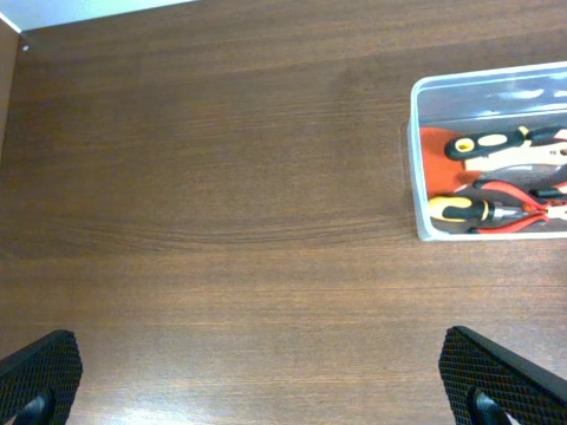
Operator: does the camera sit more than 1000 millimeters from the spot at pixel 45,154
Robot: no
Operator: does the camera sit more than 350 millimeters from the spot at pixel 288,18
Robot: yes
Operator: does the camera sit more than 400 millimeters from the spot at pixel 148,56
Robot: yes
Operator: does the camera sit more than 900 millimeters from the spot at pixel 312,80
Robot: no
